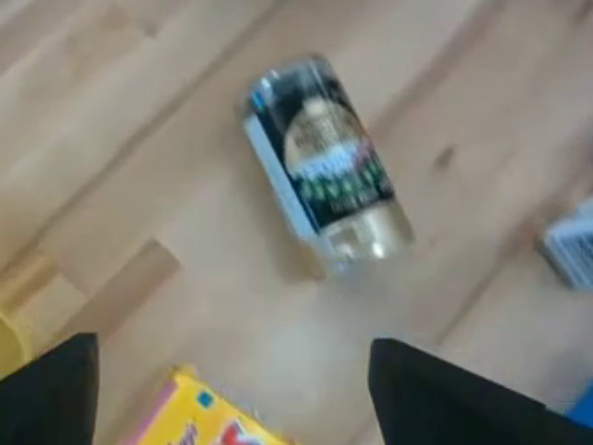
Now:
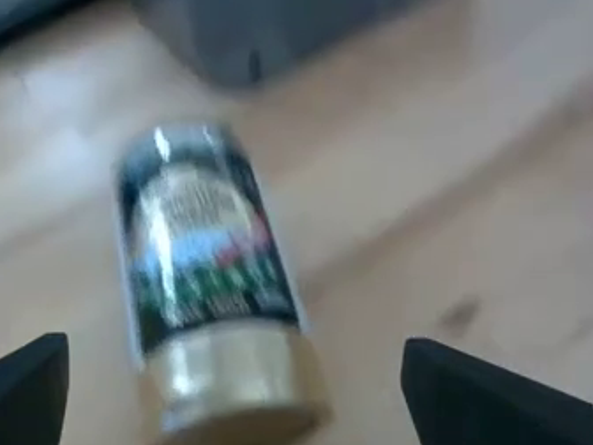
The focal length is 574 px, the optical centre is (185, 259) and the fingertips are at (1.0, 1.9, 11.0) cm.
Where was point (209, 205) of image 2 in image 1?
[339, 127]
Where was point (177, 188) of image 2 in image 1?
[316, 116]
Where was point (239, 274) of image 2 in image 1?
[368, 173]
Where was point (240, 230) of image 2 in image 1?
[360, 141]
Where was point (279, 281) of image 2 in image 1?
[382, 170]
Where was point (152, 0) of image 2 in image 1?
out of view
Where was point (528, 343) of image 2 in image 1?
[481, 170]
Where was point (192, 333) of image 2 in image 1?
[352, 216]
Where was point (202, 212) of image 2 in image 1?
[336, 132]
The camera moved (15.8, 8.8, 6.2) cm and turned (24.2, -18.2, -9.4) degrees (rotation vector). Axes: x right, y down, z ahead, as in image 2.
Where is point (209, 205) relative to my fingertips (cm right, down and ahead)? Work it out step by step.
Match in image 1: (339, 127)
Lens distortion: small
Corrected for the turn = (339, 127) rotated by (-24.2, 18.2, 9.4) degrees = (566, 422)
Parallax in x = 566 - 209 = 357 px
Pixels from centre = 566 - 185 = 381 px
Depth = (focal length * move right - pixels from centre * move ahead) / parallax = (574 * 15.8 - 381 * 6.2) / 357 = (9069.2 - 2362.2) / 357 = 6707 / 357 = 18.8 cm
Right of the camera = (x - centre x) * depth / focal length = (209 - 185) * 18.8 / 574 = 0.8 cm
Down from the camera = (y - centre y) * depth / focal length = (205 - 259) * 18.8 / 574 = -1.8 cm
Offset = (right, down, depth) - fingertips = (0.8, -1.8, 18.8) - (1.0, 1.9, 11.0) = (-0.2, -3.7, 7.8) cm
If I closed now, would that point be between the fingertips? no
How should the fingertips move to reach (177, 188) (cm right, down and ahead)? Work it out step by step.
Match in image 1: (316, 116)
Lens distortion: small
Corrected for the turn = (316, 116) rotated by (-24.2, 18.2, 9.4) degrees = (535, 404)
Parallax in x = 535 - 177 = 358 px
Pixels from centre = 535 - 185 = 350 px
Depth = (focal length * move right - pixels from centre * move ahead) / parallax = (574 * 15.8 - 350 * 6.2) / 358 = (9069.2 - 2170) / 358 = 6899.2 / 358 = 19.3 cm
Right of the camera = (x - centre x) * depth / focal length = (177 - 185) * 19.3 / 574 = -0.3 cm
Down from the camera = (y - centre y) * depth / focal length = (188 - 259) * 19.3 / 574 = -2.4 cm
Offset = (right, down, depth) - fingertips = (-0.3, -2.4, 19.3) - (1.0, 1.9, 11.0) = (-1.3, -4.3, 8.3) cm
If I closed now, would that point be between the fingertips? no
